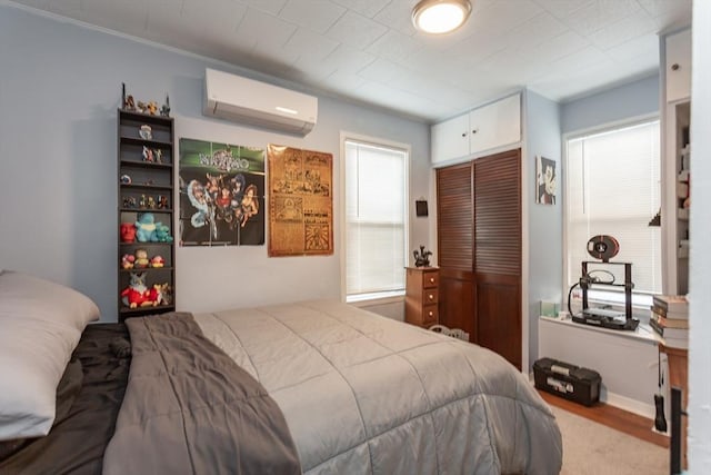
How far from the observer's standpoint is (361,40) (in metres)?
2.35

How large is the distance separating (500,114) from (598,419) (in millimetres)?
2630

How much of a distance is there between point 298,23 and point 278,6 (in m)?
0.19

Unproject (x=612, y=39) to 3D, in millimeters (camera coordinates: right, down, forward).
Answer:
(1761, -1354, 2312)

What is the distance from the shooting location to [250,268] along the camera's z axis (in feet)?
9.14

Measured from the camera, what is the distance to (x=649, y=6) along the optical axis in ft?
6.46

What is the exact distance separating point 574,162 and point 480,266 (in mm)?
1329

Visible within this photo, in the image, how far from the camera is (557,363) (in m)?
2.84

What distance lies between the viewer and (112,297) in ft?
7.39

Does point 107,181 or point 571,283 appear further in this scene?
point 571,283

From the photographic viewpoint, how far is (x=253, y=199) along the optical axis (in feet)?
9.18

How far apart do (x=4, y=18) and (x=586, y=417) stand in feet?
15.0

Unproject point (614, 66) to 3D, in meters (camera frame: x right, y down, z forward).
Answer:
(2.03, -1.34, 2.65)

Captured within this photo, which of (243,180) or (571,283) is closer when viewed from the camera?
(243,180)

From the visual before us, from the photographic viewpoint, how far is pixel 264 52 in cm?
251

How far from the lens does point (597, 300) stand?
10.1ft

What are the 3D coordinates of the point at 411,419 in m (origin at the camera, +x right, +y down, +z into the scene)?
(0.22, 0.70, 1.30)

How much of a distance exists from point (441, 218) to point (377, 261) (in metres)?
0.96

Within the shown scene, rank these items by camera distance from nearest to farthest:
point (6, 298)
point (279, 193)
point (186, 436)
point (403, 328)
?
point (186, 436) < point (6, 298) < point (403, 328) < point (279, 193)

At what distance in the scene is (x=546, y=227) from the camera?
125 inches

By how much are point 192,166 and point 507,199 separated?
2749 mm

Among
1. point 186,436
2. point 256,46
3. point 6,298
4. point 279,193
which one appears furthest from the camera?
point 279,193

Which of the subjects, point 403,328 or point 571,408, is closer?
point 403,328
